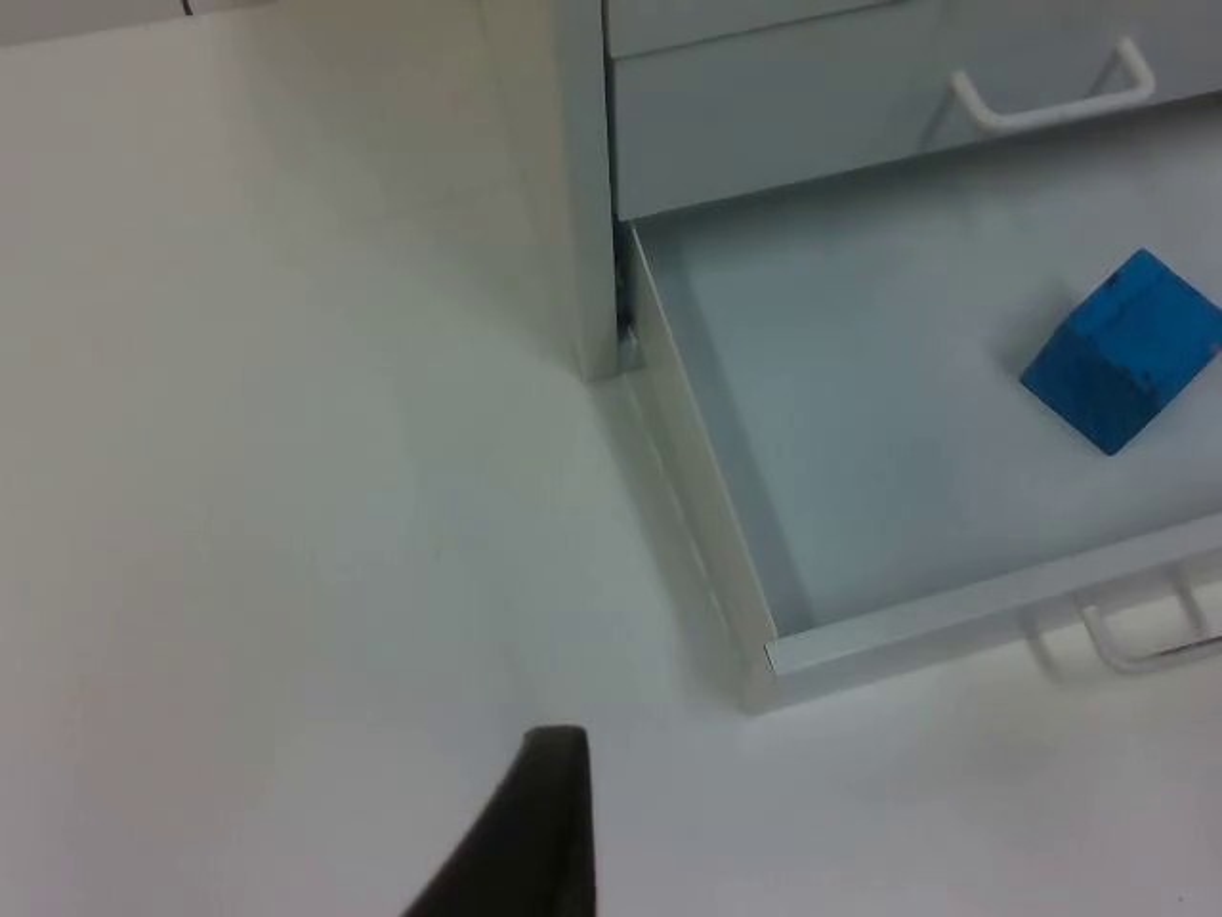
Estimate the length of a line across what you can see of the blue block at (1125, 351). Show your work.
Actual size ≈ 4.8 cm
Edges: (1080, 308), (1174, 397)
Size in pixels = √((1174 - 1080)² + (397 - 308)²) = 129 px
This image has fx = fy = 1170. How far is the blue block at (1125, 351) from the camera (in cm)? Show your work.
Distance = focal length · actual size / size in pixels = 1170 · 4.8 / 129 = 43.5 cm
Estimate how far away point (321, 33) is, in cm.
62.2
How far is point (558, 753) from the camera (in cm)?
10.9
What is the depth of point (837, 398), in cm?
49.5
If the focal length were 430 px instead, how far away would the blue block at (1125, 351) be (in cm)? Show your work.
Distance = focal length · actual size / size in pixels = 430 · 4.8 / 129 = 16.0 cm
